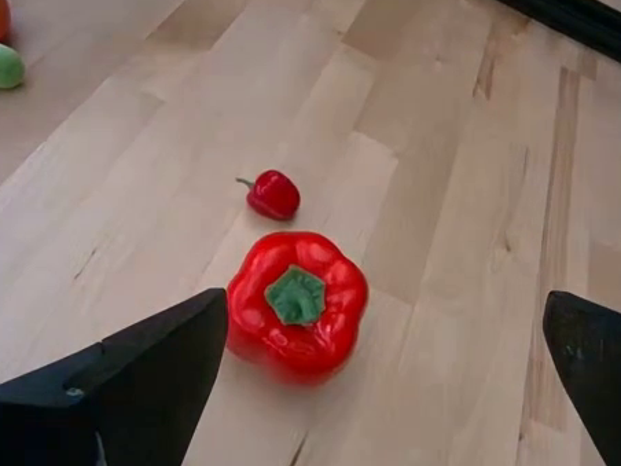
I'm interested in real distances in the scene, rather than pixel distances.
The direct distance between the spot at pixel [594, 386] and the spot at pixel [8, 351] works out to 28 cm.
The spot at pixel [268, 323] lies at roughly 21 cm from the camera.
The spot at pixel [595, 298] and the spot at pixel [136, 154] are 38 cm apart.
